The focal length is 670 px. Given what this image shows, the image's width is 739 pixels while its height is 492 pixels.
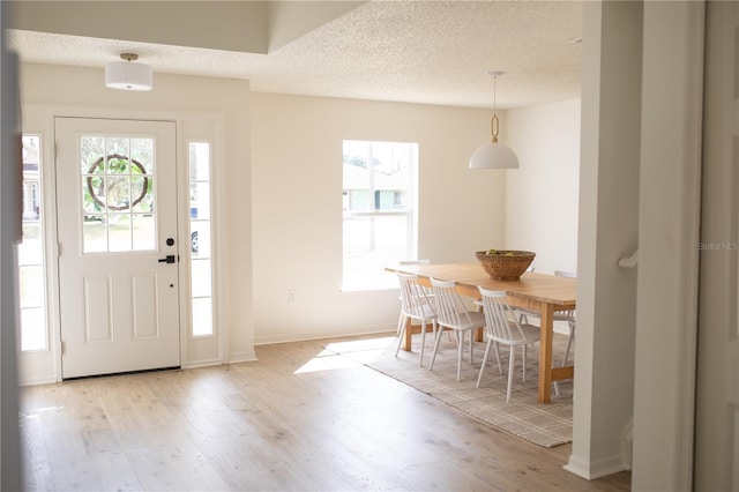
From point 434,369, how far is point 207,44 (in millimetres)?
3090

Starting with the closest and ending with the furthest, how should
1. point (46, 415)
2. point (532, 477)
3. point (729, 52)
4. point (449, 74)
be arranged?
point (729, 52), point (532, 477), point (46, 415), point (449, 74)

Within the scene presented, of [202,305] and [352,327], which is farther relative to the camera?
[352,327]

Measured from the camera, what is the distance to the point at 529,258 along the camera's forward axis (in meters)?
5.53

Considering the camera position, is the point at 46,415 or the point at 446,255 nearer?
the point at 46,415

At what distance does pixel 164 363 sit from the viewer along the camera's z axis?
18.3ft

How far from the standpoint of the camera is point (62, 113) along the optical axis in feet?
16.8

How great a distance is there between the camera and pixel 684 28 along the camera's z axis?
2.43m

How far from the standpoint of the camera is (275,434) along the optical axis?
4055mm

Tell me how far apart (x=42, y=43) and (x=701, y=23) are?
3.93 metres

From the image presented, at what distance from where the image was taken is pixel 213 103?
5641mm

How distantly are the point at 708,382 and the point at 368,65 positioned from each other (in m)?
3.45

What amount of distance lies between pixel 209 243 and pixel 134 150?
0.97 m

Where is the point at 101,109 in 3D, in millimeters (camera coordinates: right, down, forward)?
(-2088, -1064, 5234)

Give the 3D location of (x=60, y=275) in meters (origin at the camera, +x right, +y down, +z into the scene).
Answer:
(-2.39, 0.23, 5.21)

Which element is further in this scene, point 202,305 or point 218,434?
point 202,305

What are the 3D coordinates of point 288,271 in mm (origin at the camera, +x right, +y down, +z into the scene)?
(-812, 259, 6711)

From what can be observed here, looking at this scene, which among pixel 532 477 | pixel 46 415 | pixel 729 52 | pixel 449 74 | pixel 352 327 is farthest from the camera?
pixel 352 327

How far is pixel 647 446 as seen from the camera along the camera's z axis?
2.64 meters

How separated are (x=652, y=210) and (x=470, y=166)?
325cm

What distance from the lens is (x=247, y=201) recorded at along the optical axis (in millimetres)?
5828

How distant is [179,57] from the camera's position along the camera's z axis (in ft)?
16.0

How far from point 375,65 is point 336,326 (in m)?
2.92
